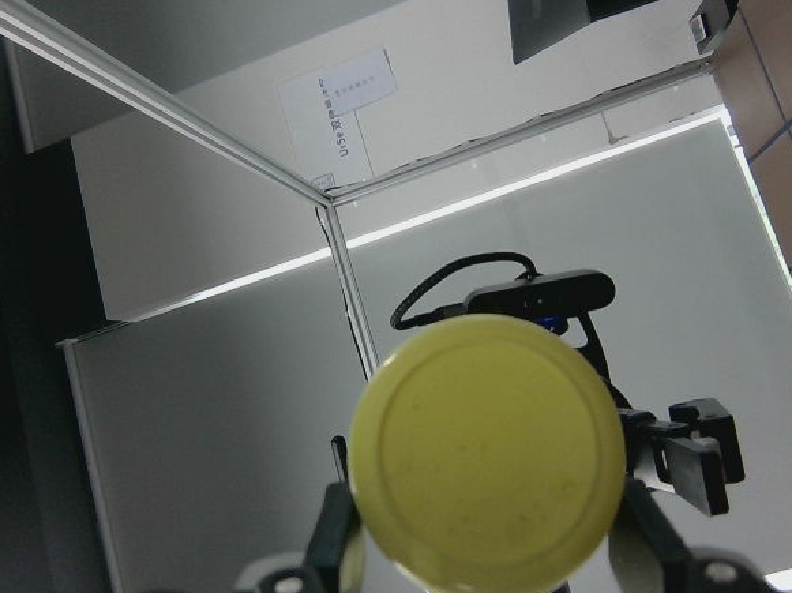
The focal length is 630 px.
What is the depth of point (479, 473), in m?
0.134
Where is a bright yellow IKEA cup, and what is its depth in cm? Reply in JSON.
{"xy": [485, 454], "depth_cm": 13.5}
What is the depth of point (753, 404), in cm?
226.9
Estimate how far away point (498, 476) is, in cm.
13.4
